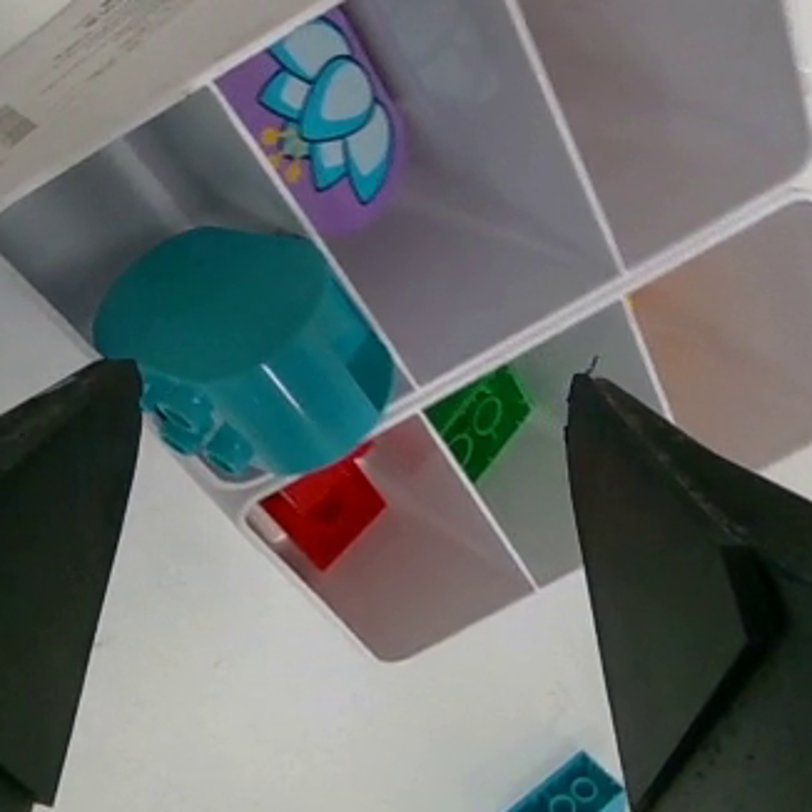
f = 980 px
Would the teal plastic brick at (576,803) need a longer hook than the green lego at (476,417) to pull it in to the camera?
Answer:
yes
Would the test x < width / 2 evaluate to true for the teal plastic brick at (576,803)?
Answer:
no
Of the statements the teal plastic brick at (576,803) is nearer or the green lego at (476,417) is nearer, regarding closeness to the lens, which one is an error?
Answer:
the teal plastic brick is nearer
